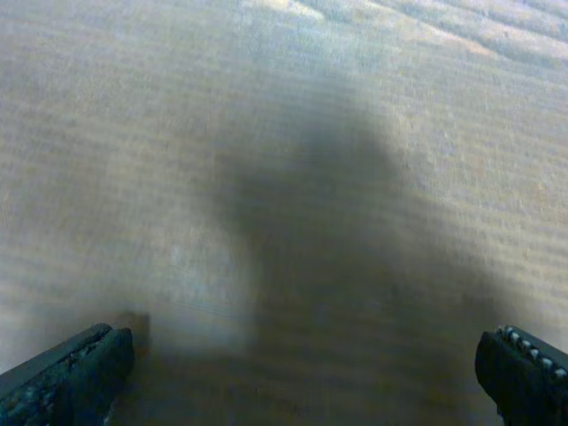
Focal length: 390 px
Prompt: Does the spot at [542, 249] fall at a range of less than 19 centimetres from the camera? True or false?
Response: True

